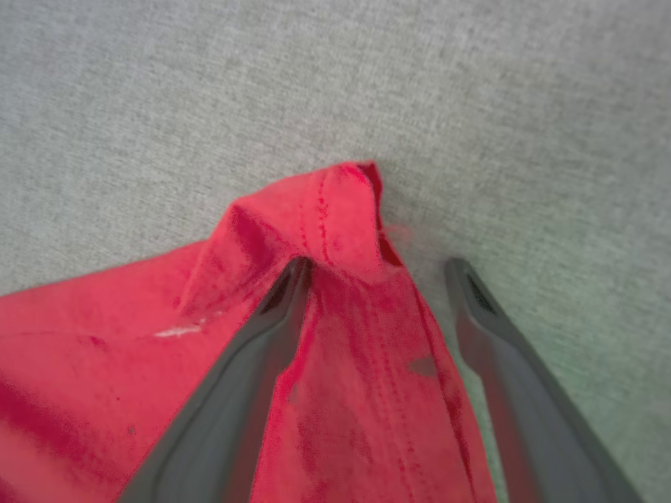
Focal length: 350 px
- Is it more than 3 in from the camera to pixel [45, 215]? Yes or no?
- Yes.
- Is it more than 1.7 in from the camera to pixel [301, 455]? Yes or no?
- Yes.
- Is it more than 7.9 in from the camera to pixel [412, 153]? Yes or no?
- No.
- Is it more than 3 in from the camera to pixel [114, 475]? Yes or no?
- Yes.
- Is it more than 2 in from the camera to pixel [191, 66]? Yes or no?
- Yes.
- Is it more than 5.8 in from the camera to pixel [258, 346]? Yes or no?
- No.
